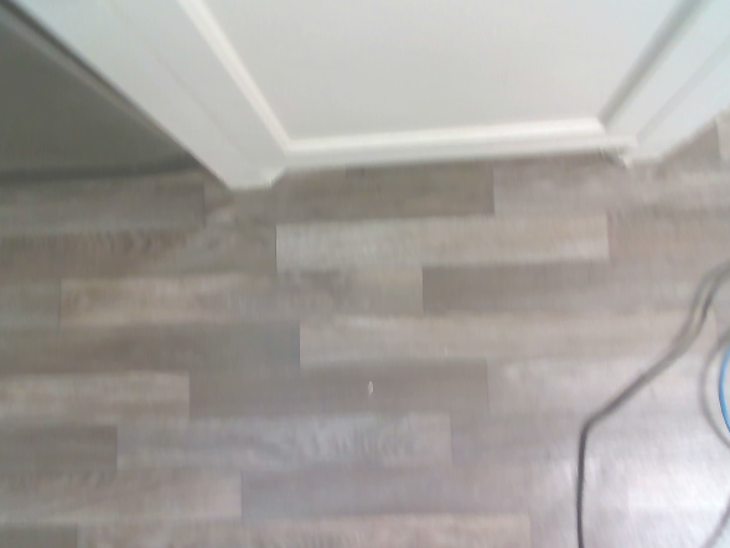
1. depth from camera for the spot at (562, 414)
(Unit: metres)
0.980 m
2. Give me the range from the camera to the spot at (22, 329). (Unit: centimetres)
103.7 cm
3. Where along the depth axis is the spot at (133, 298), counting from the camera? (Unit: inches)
40.5 in
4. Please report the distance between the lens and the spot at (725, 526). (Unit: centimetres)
95.3 cm
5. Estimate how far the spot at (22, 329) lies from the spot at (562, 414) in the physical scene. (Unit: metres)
0.730 m
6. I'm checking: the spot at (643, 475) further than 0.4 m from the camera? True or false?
true
